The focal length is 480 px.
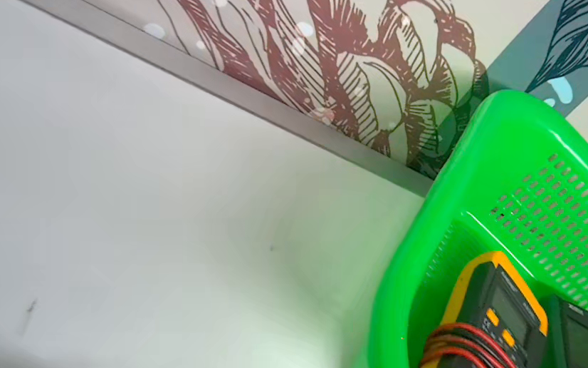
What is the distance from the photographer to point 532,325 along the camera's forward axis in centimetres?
28.9

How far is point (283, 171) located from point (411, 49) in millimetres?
122

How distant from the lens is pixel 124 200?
0.268 metres

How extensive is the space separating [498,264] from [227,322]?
6.86 inches

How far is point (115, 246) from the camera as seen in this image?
0.254 metres

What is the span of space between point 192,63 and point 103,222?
13.4 centimetres

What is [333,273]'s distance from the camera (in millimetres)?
296

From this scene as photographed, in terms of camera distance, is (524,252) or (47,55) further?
(524,252)

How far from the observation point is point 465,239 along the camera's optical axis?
346 millimetres

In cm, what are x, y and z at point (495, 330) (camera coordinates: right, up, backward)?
(12.0, -8.2, -26.4)

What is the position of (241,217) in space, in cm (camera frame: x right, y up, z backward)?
(-2.7, -1.9, -28.9)

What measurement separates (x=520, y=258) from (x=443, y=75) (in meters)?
0.151

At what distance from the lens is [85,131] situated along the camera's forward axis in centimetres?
27.7

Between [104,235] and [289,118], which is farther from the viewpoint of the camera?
[289,118]

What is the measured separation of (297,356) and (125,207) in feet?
0.370

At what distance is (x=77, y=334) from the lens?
9.01 inches

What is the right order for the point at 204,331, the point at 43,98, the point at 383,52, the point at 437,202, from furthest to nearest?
the point at 383,52 > the point at 43,98 > the point at 204,331 > the point at 437,202

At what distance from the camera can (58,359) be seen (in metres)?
0.222

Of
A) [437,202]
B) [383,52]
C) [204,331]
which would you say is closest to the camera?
[437,202]

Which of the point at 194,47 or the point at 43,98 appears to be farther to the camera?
the point at 194,47

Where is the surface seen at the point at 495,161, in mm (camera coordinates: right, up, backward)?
(141, 15, -316)

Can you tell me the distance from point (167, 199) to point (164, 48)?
11.5cm

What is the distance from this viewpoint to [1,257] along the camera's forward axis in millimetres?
234
